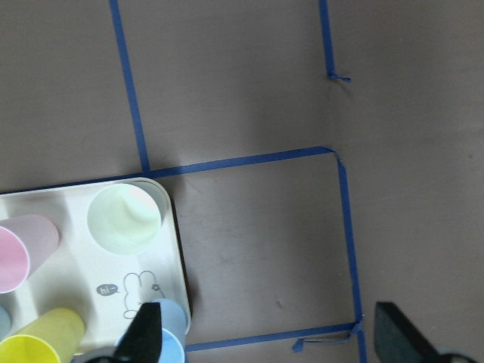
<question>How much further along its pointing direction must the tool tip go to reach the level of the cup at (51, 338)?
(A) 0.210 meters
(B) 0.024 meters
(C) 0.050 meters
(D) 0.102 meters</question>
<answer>(A) 0.210 meters</answer>
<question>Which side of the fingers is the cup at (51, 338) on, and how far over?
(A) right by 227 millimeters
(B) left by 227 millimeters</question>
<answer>(B) left by 227 millimeters</answer>
